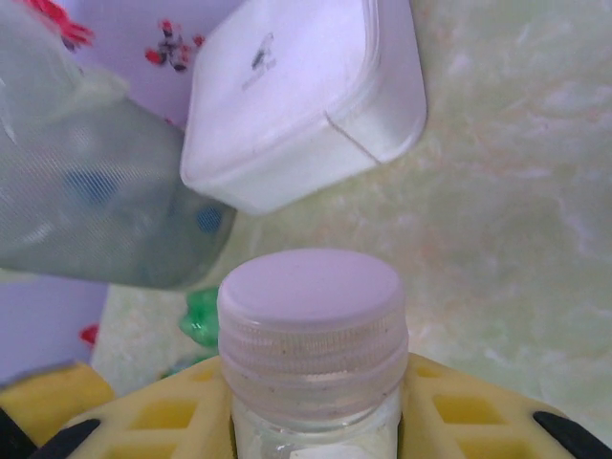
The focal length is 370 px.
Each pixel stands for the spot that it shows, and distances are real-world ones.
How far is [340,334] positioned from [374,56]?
0.861ft

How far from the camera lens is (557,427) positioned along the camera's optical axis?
2.26 inches

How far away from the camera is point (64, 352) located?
26.54 inches

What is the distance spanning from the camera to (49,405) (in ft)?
0.607

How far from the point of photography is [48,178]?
32.5cm

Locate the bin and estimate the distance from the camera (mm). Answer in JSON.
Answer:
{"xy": [96, 206], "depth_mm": 361}

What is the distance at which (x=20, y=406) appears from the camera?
18.1cm

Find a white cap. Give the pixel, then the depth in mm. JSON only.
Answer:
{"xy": [311, 320], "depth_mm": 62}

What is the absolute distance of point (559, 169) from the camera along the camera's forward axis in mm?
251

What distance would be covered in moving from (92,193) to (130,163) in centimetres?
4.9

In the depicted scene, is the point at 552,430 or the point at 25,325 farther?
the point at 25,325

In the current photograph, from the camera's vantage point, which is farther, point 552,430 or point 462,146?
point 462,146

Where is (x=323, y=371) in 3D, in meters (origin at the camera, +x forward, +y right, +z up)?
(0.063, 0.003, -0.024)

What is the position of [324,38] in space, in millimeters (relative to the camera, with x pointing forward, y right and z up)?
(312, 13, 161)

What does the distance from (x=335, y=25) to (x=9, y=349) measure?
0.711 metres

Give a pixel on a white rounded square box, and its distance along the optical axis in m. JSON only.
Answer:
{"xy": [306, 96], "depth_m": 0.308}

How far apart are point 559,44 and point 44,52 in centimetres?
42.7

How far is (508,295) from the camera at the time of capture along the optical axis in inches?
9.79

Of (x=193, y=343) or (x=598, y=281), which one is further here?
(x=193, y=343)

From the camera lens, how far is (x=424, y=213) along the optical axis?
308mm
